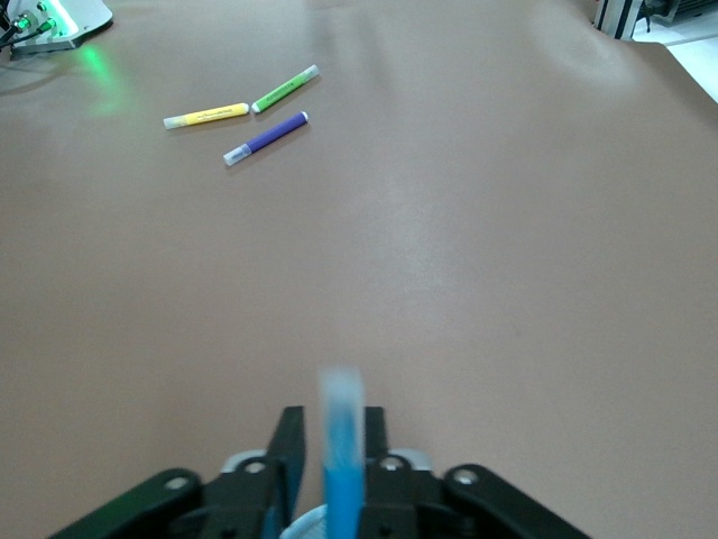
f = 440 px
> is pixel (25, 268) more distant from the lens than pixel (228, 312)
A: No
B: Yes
B
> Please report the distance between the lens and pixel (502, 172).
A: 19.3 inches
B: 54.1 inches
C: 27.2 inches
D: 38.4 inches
A
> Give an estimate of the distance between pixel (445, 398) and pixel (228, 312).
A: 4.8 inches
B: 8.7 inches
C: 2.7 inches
B
